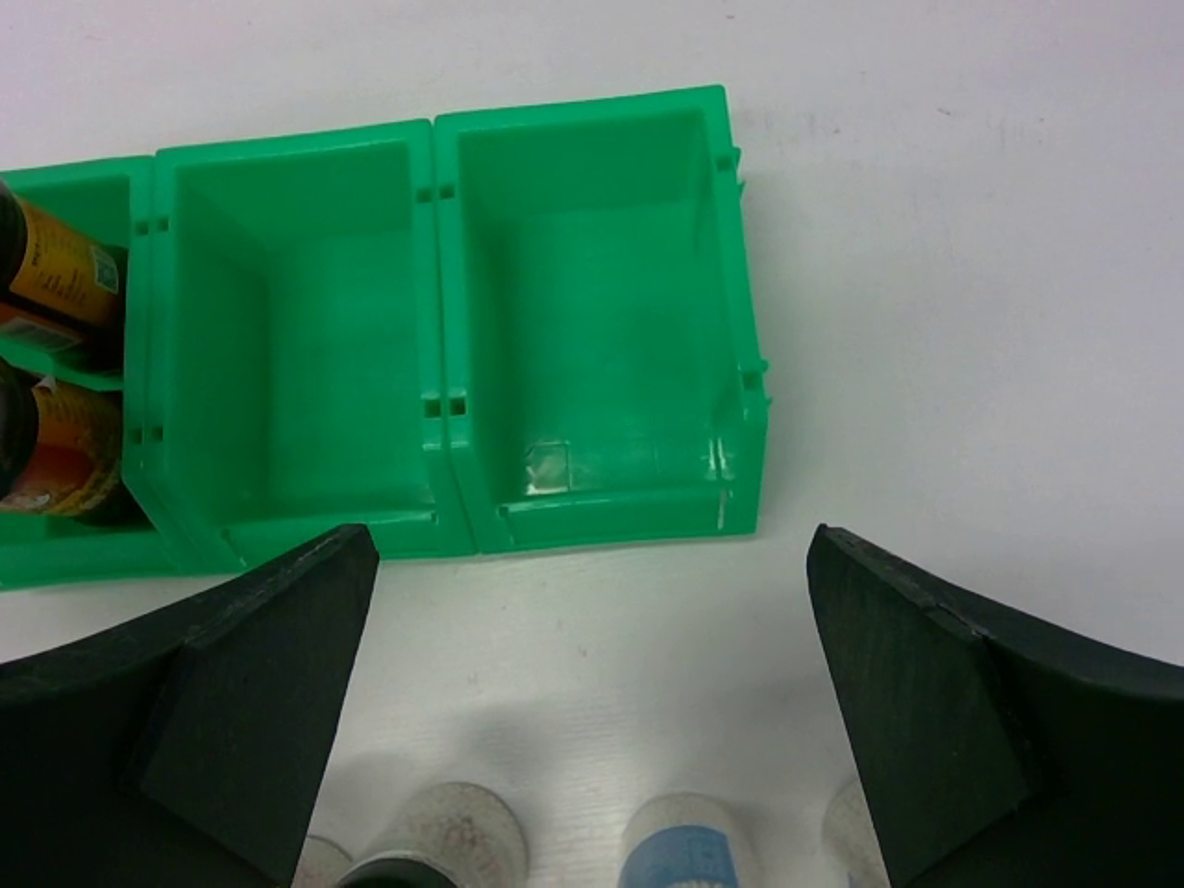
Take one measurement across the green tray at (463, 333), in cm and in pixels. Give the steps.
Physical size ≈ 24.9 cm
Opposite edges: (128, 355), (751, 308)
Apparent size = √((751 − 128)² + (355 − 308)²) = 625 px
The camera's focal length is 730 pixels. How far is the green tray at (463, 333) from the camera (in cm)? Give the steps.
Distance from the camera = focal length × physical size ÷ apparent size = 730 × 24.9 ÷ 625 = 29.1 cm
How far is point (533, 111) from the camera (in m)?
0.30
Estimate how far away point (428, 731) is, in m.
0.34
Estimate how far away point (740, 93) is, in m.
0.37
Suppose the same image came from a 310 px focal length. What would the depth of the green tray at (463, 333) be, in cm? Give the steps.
Distance from the camera = focal length × physical size ÷ apparent size = 310 × 24.9 ÷ 625 = 12.4 cm
